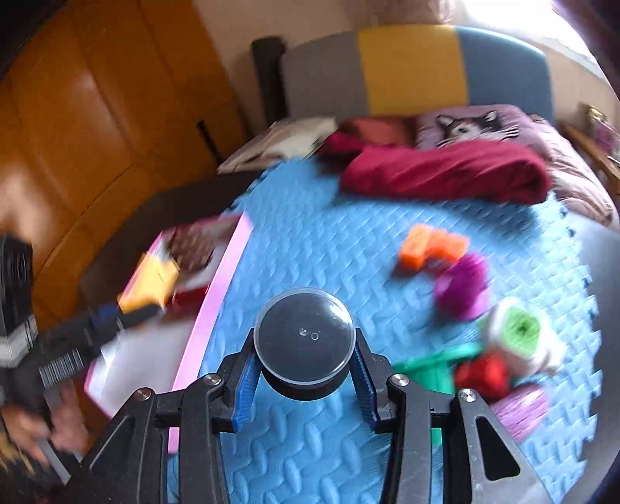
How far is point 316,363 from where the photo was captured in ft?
0.306

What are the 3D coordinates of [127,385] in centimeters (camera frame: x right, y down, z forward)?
(-22.5, 14.5, 21.3)

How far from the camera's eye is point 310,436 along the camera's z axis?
0.146 m

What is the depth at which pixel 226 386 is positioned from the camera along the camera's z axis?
0.076 metres

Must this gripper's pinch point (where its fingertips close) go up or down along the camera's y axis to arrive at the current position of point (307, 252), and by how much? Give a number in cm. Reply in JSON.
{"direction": "up", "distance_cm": 5.7}

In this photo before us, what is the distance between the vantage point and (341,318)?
0.104 m

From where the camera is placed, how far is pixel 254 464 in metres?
0.138

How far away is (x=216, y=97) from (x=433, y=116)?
1169 mm

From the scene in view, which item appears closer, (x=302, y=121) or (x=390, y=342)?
(x=390, y=342)

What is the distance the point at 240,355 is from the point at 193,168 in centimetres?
126.5

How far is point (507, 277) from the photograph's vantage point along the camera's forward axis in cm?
17.4

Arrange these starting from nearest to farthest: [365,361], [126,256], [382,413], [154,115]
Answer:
[382,413], [365,361], [126,256], [154,115]

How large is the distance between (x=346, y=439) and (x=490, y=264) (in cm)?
21.0

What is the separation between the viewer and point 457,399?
0.205 ft

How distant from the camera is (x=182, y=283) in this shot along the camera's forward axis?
30.0 cm

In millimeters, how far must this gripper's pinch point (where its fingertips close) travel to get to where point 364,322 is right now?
85

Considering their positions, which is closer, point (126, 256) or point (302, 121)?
point (126, 256)

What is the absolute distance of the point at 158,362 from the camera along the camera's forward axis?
224 mm

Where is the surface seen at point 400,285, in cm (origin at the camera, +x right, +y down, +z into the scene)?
(8.9, 1.4, 20.9)

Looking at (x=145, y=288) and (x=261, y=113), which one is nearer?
(x=145, y=288)

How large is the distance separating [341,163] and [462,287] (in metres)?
0.310

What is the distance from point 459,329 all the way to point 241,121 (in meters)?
1.568

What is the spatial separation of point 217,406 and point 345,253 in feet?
0.690

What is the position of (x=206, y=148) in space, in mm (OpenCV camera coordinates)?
(-542, -673, 1104)

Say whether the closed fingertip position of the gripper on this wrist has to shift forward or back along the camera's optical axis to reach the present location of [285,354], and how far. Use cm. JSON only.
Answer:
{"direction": "back", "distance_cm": 3.3}

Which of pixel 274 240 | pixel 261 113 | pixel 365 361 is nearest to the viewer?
pixel 365 361

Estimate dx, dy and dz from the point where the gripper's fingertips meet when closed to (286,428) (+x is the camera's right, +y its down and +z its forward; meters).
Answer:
(-0.015, 0.086, 0.025)
